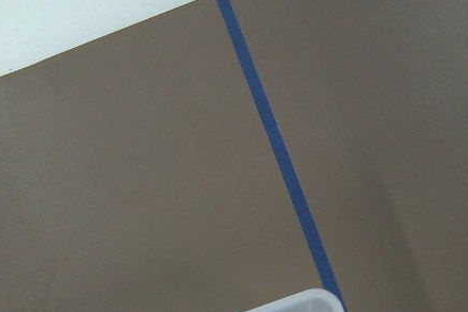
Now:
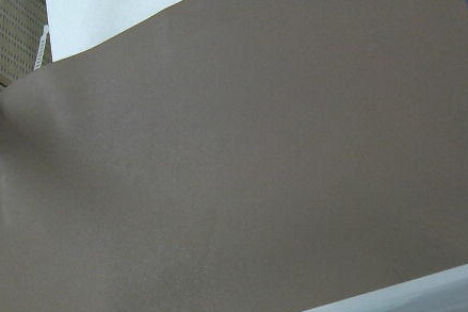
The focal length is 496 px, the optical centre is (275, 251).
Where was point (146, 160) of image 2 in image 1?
out of view
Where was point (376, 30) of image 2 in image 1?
[188, 113]
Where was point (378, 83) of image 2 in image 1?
[190, 156]
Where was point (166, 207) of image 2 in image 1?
[9, 257]
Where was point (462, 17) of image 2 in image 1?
[251, 109]
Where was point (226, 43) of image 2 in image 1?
[61, 111]
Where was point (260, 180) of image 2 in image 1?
[94, 234]
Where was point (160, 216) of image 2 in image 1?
[3, 265]
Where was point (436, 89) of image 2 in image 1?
[233, 165]
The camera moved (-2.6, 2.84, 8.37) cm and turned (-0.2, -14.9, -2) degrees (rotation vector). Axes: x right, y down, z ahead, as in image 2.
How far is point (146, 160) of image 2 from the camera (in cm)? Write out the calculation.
Match in image 1: out of view, so can't triangulate
Estimated depth ≈ 35.7 cm
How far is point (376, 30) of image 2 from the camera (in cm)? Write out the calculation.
Match in image 1: (188, 113)
Lens distortion: small
With the camera's turn undone = (188, 113) rotated by (0.2, 14.9, 2) degrees = (323, 112)
Disparity in y = 112 - 30 = 82 px
Pixels from centre = 112 - 251 = -139 px
Depth = (focal length × move down - pixels from centre × move ahead) / disparity = (496 × 2.84 - (-139) × 8.37) / 82 = (1408.64 - (-1163.43)) / 82 = 2572.07 / 82 = 31.4 cm
